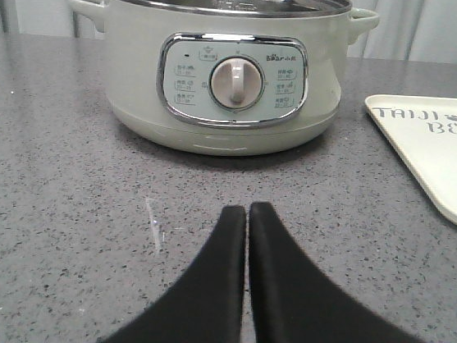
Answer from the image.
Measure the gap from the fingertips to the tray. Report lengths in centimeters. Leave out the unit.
38.3

